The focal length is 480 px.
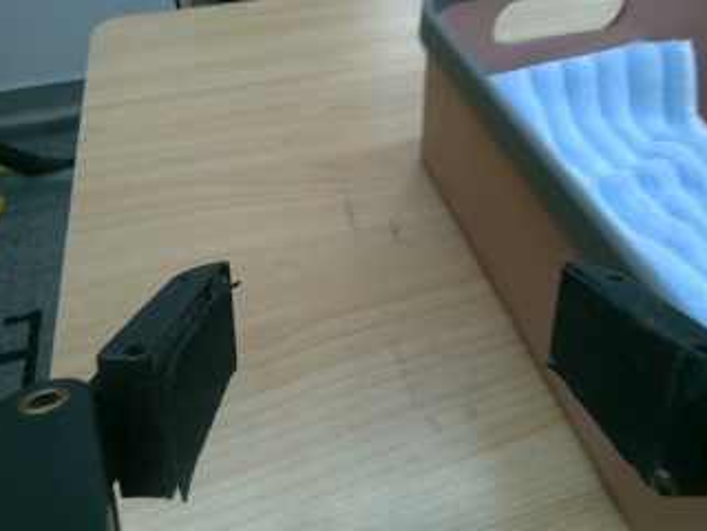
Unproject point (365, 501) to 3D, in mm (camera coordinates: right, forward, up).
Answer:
(4, 173, -85)

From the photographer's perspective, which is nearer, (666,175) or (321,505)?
(321,505)

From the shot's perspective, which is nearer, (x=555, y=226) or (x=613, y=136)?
(x=555, y=226)

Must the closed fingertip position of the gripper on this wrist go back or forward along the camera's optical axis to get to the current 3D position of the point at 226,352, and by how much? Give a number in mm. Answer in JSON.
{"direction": "back", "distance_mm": 20}

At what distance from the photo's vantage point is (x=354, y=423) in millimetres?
190

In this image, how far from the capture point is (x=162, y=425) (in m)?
0.067

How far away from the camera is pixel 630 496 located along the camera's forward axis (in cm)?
16.4

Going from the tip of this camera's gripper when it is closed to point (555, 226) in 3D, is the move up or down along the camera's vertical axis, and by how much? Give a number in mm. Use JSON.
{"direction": "up", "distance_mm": 20}

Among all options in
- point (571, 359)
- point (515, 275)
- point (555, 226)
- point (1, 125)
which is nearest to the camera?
point (571, 359)

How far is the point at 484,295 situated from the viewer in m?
0.229

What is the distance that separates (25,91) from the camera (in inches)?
47.98

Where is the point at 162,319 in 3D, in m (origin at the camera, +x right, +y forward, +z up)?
(-0.030, 0.074, -0.008)

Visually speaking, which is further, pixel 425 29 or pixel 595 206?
pixel 425 29

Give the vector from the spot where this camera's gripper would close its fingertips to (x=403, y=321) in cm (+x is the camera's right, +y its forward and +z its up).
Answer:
(1.5, 10.7, -1.9)

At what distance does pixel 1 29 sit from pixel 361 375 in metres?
1.361

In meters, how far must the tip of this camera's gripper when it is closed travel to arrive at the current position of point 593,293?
0.043

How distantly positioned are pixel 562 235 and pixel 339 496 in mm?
121

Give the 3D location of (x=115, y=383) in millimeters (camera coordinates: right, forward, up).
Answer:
(-33, 65, -16)

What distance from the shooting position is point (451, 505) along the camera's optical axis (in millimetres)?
172

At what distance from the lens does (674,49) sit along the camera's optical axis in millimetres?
270

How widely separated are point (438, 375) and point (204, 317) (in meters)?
0.142

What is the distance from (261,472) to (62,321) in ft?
0.393

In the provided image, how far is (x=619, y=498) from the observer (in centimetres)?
17.0

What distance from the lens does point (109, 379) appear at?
65mm

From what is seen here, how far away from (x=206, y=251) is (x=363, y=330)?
9.2 centimetres

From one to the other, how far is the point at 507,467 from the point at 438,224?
12.5cm

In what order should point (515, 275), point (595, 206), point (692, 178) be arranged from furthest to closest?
1. point (692, 178)
2. point (515, 275)
3. point (595, 206)
